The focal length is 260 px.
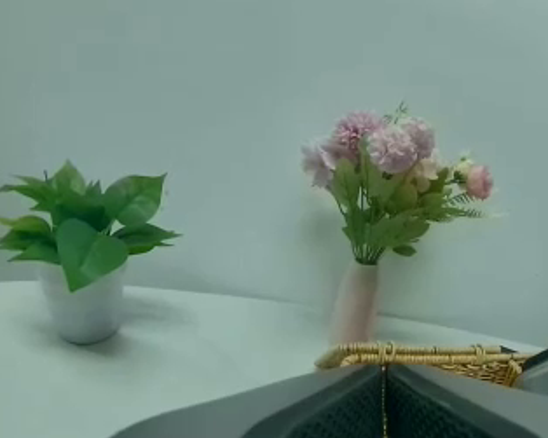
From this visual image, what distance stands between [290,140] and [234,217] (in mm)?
151

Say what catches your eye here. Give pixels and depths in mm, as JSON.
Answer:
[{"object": "wall", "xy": [264, 2], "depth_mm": 403}]

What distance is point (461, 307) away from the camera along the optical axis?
0.411 metres

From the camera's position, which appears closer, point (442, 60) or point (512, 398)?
point (512, 398)

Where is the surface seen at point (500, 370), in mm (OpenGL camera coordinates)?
(207, -154, -167)

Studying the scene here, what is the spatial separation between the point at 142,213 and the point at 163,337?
152 millimetres

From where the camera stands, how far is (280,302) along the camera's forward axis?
460 millimetres

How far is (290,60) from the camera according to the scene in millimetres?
409

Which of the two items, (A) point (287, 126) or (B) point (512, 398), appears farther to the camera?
(A) point (287, 126)

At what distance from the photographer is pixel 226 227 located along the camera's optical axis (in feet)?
1.496

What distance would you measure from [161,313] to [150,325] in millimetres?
32

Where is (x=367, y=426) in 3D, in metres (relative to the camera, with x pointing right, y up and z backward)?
(0.028, -0.079, -0.079)

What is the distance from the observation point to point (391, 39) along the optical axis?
0.376 m

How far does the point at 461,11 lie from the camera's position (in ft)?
1.125

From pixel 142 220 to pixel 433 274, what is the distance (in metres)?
0.457

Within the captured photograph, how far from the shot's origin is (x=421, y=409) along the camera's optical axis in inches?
2.55

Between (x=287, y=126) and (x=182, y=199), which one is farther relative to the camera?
(x=182, y=199)

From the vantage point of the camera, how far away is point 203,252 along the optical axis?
46.7 centimetres
